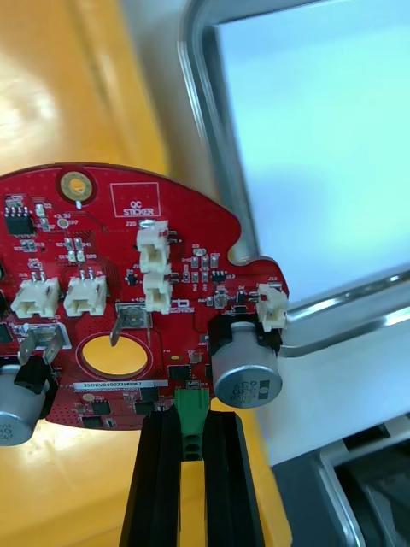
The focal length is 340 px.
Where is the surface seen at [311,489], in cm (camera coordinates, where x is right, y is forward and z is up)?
(19.9, 57.6, -38.9)

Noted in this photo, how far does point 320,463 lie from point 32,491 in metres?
0.490

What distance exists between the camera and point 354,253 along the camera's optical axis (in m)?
0.277

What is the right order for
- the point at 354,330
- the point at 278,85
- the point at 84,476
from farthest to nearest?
the point at 84,476 > the point at 354,330 > the point at 278,85

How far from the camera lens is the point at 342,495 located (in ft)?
1.842

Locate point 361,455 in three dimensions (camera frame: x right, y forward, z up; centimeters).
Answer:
(29.6, 59.5, -34.2)

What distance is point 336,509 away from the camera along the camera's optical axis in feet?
1.856

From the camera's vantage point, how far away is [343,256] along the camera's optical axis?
0.276 metres

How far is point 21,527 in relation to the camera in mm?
300

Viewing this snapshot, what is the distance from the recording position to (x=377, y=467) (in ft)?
1.837

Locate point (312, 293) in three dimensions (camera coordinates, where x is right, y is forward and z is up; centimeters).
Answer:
(9.7, 28.1, -2.4)

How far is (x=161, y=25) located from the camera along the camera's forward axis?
20.7cm

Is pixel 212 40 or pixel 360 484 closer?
pixel 212 40

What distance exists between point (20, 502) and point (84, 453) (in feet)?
0.242

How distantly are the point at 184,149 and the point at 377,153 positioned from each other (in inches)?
5.87

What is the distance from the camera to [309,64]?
0.743 feet

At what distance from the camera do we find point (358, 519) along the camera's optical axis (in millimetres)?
550

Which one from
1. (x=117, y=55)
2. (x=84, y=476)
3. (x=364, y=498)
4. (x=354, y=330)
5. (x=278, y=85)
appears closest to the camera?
(x=117, y=55)

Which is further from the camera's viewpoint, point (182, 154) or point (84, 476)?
point (84, 476)

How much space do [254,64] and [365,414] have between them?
339mm

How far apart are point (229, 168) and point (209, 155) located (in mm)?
21

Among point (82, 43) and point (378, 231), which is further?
point (378, 231)

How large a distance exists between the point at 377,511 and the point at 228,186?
0.590 m
